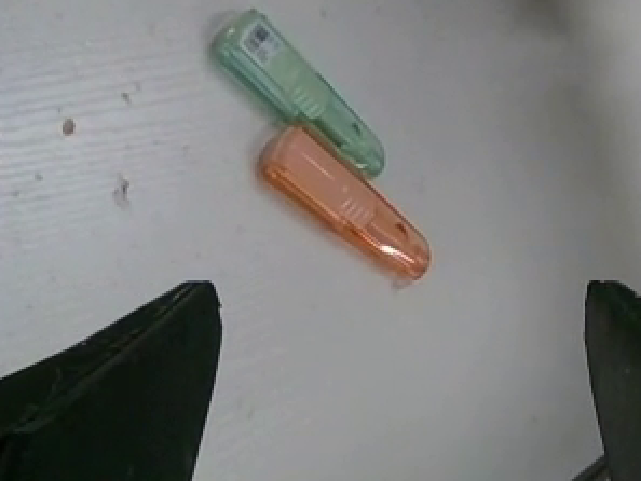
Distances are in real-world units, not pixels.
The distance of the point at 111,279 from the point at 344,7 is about 16.7 centimeters.
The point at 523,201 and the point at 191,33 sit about 18.6 centimeters from each other.
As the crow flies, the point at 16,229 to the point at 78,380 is 18.7 centimeters.
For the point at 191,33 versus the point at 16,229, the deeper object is the point at 191,33.
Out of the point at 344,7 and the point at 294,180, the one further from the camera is the point at 344,7.
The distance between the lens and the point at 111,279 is 29.0 centimeters.
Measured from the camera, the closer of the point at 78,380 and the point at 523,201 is the point at 78,380.
